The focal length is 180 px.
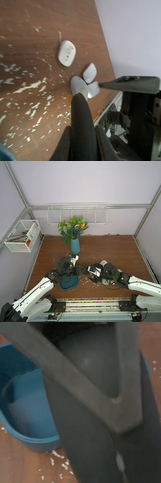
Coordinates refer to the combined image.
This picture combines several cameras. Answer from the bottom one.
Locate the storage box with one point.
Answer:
[17,390]

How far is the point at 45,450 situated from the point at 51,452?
27 mm

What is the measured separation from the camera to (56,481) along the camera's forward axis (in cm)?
26.2

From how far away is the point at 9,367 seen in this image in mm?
324

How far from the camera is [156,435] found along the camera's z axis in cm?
10.1

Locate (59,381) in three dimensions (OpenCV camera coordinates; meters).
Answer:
(-0.008, -0.009, 0.084)

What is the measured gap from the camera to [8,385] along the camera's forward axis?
332mm

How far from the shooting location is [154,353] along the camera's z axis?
438 mm

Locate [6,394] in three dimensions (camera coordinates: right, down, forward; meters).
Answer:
(-0.114, -0.011, 0.323)

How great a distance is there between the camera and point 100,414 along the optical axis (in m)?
0.087

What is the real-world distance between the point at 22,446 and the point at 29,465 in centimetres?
2.9

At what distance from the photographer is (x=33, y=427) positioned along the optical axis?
296mm

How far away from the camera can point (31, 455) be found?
27.9 cm

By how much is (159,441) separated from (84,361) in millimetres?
63
